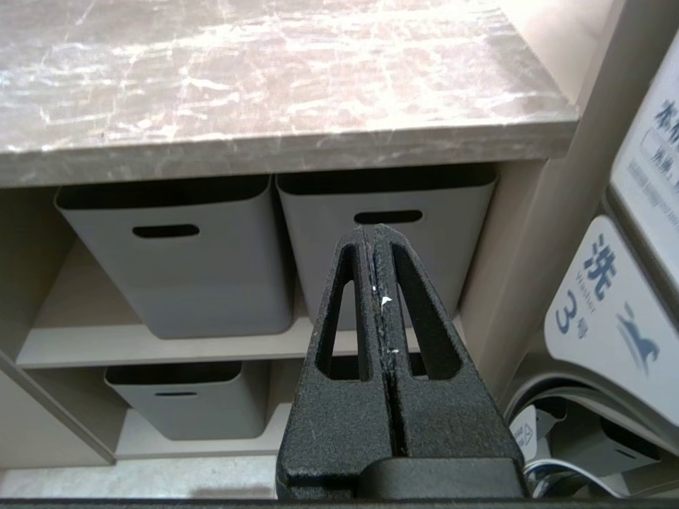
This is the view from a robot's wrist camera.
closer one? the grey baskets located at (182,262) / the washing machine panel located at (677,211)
washing machine panel
